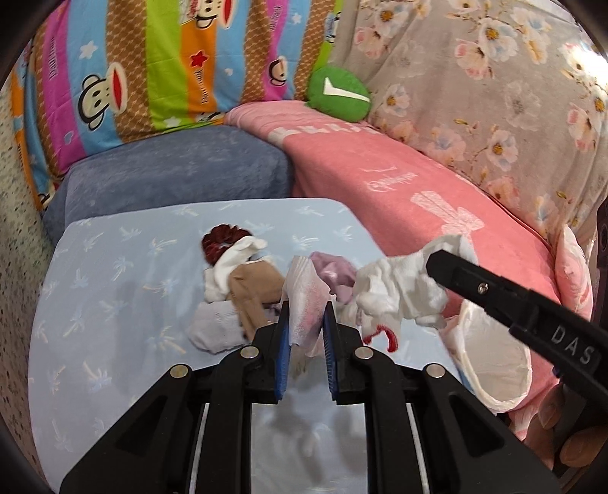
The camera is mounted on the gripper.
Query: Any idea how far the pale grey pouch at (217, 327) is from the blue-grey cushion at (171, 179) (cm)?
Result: 44.1
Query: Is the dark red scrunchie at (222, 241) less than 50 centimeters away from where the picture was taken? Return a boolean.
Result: true
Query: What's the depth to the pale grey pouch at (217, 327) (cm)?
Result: 23.3
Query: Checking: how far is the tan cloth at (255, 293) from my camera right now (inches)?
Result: 11.1
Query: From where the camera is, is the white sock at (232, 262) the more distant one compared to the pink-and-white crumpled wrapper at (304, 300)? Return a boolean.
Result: true
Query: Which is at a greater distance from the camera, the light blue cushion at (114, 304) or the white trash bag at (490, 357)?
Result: white trash bag
